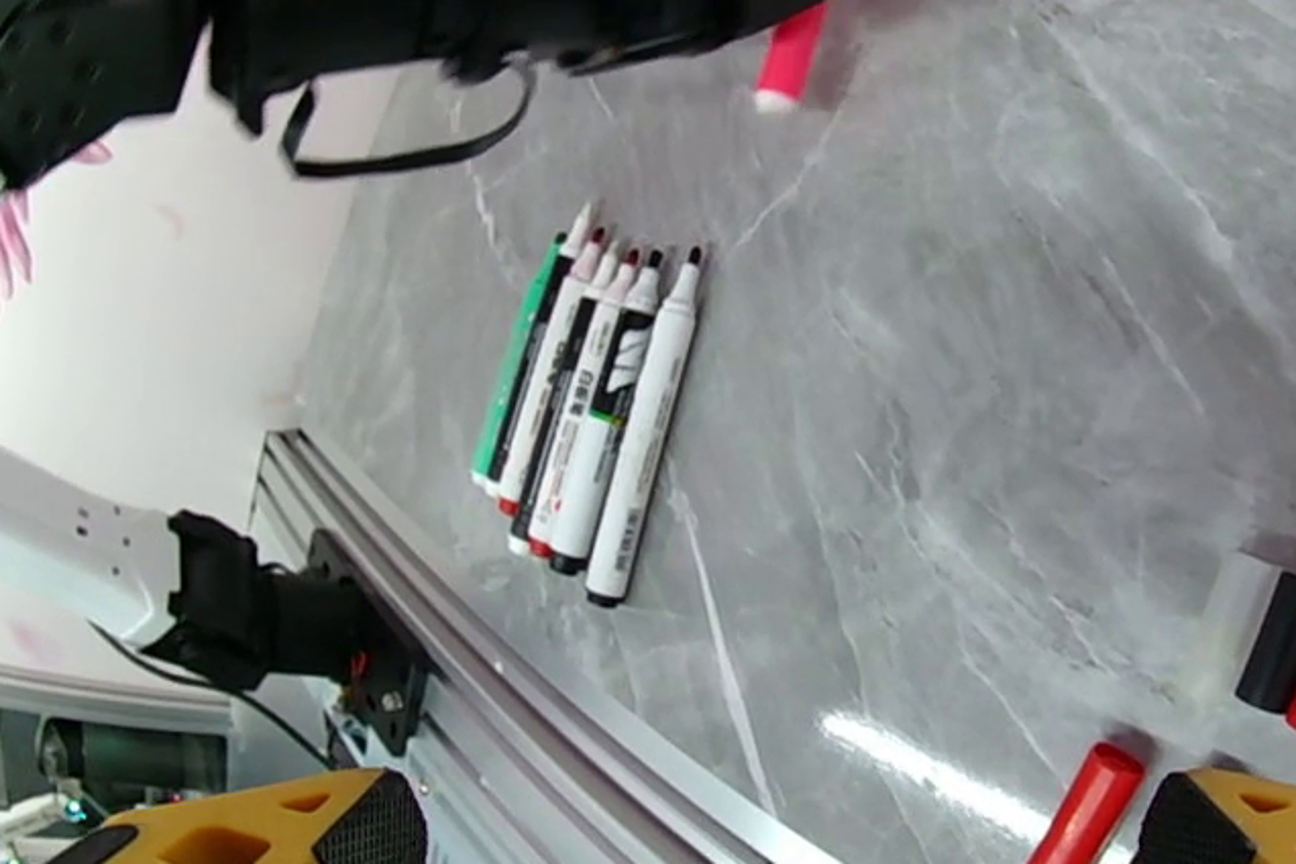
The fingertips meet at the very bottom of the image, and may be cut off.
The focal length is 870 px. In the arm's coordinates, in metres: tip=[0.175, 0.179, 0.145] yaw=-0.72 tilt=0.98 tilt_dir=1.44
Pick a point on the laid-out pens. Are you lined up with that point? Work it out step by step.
Laid-out pens: at (600, 386)
Spot straight below the gripper: (1139, 716)
Offset right in the picture: about -0.195 m
Offset up in the picture: about 0.124 m
Picture right, in the arm's axes = (cos(yaw), sin(yaw)) = (cos(-0.72), sin(-0.72)) = (0.752, -0.659)
Picture up, in the arm's axes = (-sin(yaw), cos(yaw)) = (0.659, 0.752)
Move = offset right * picture right + offset up * picture up = -0.195 * (0.752, -0.659) + 0.124 * (0.659, 0.752) = (-0.065, 0.222) m
New position = tip + move = (0.175, 0.179) + (-0.065, 0.222) = (0.110, 0.401) m
Length of the move = sqrt((-0.065)^2 + 0.222^2) = 0.231 m
Lined up (within 0.02 m)? 0.231 >= 0.02, so no
